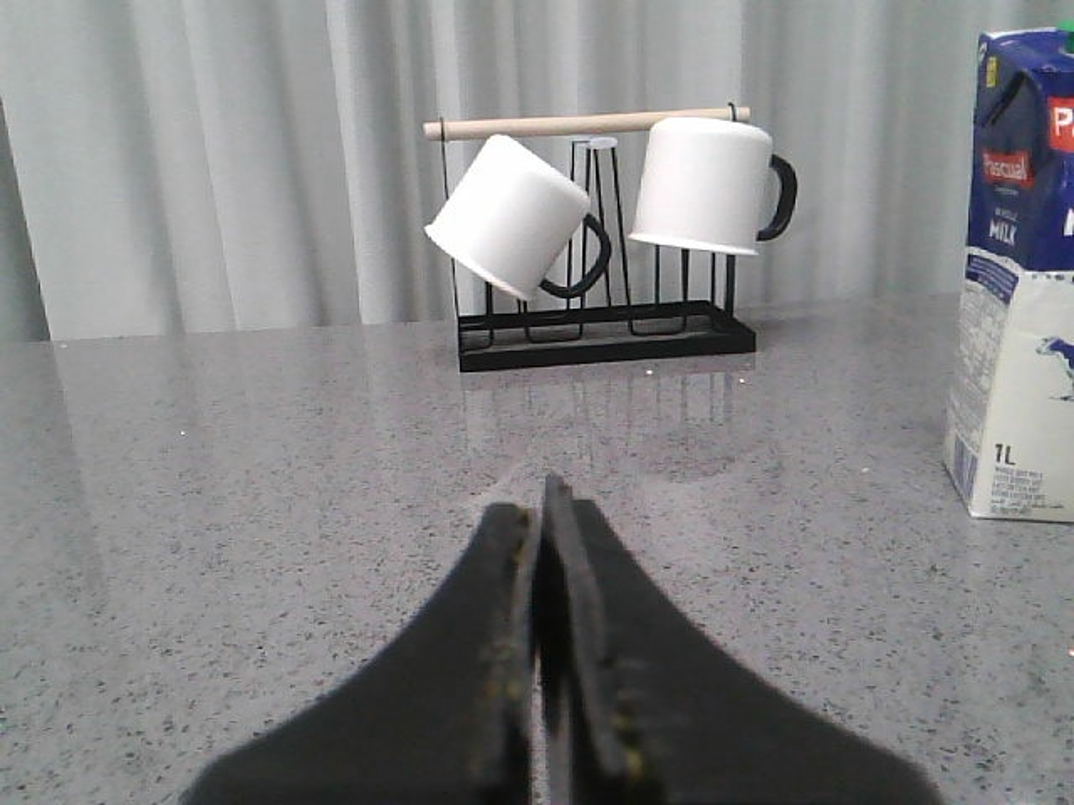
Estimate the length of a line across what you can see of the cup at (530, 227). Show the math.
True span ≈ 8.8 cm
Endpoints: (491, 283), (567, 176)
Span in the image = √((567 − 491)² + (283 − 176)²) = 131 px
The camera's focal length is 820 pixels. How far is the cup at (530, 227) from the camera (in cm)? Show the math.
Distance from the camera = focal length × true span / span in the image = 820 × 8.8 / 131 = 55.1 cm
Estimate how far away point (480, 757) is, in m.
0.056
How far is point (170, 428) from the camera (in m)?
0.526
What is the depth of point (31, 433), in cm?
53.2
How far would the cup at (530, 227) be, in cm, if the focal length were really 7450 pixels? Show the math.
Distance from the camera = focal length × true span / span in the image = 7450 × 8.8 / 131 = 500.5 cm
